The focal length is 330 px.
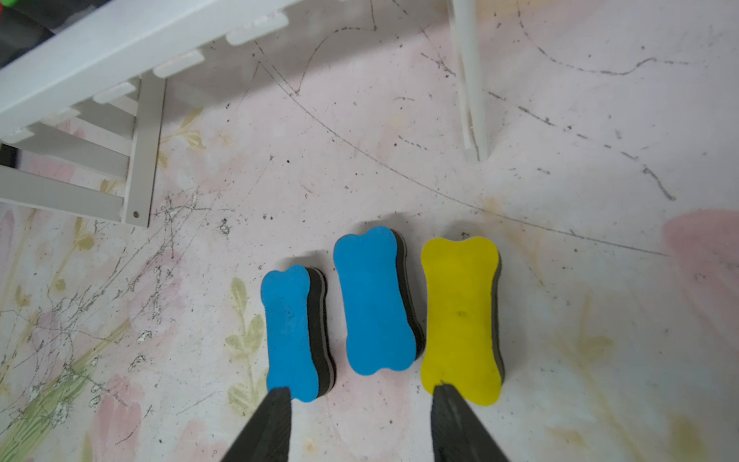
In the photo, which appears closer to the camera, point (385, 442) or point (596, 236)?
point (596, 236)

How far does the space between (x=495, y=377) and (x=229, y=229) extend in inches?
7.94

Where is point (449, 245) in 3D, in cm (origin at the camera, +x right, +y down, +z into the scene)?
(4.0, 0.6, 16.8)

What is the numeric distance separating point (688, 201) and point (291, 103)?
0.239m

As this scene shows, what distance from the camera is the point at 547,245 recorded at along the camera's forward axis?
0.559 feet

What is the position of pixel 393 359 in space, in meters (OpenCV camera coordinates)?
(0.012, 0.060, 0.171)

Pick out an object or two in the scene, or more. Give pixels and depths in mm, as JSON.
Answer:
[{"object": "blue eraser", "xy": [294, 330], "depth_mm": 194}, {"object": "yellow eraser", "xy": [459, 320], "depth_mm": 160}, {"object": "pink floral mat", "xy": [604, 131], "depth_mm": 169}]

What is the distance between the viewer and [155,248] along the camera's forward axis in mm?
280

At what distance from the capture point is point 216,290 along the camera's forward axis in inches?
9.68

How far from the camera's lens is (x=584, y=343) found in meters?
0.159

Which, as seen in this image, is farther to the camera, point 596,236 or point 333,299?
point 333,299

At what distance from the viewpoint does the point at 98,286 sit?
301mm

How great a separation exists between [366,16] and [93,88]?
19.0cm

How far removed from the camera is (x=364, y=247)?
0.186m

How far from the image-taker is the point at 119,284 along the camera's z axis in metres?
0.290

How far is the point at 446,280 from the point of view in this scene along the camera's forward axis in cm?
16.5

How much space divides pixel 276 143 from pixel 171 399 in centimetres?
19.5
